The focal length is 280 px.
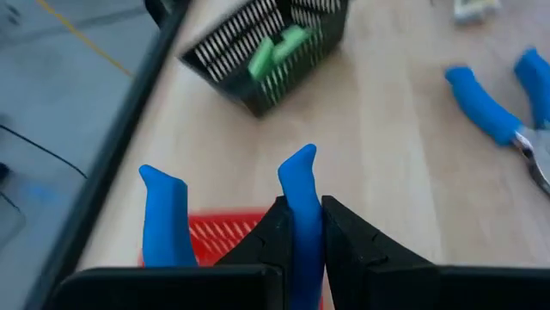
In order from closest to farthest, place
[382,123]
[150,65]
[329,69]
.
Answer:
[382,123]
[329,69]
[150,65]

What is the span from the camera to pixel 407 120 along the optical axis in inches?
9.27

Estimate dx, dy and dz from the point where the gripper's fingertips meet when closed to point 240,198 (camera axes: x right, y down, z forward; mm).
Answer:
(-43, 16, 136)

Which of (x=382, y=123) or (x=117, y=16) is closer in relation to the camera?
(x=382, y=123)

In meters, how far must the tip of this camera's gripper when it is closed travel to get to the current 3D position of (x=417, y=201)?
0.13

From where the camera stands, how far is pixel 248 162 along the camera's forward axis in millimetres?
261

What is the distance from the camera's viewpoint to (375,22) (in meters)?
0.31

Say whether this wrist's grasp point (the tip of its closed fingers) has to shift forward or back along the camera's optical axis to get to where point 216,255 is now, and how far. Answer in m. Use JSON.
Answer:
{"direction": "forward", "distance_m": 0.103}

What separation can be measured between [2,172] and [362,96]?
8.389 ft

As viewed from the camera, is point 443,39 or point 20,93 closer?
point 443,39

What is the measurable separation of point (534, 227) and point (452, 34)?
19.0 cm

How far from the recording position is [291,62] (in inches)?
10.15

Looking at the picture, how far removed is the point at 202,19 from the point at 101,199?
294 mm

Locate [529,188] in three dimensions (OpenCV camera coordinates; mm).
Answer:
(169, 19, 185)

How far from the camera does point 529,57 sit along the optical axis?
8.22 inches

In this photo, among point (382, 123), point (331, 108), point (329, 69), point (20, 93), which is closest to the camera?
point (382, 123)

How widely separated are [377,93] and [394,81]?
2.0 cm

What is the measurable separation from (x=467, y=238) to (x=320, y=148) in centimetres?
12.5

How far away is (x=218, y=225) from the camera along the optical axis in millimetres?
181

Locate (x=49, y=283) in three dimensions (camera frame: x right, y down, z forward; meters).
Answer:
(-0.200, 0.109, 0.242)

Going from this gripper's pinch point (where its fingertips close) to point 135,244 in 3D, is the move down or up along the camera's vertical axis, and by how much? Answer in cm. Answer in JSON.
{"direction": "down", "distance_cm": 5.8}

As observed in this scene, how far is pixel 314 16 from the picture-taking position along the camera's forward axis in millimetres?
309

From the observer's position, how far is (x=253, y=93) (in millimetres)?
249

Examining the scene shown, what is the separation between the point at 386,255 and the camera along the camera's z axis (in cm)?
6.3

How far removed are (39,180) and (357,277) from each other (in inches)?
88.73

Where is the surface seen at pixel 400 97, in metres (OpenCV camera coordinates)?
(0.111, -0.055, 0.249)
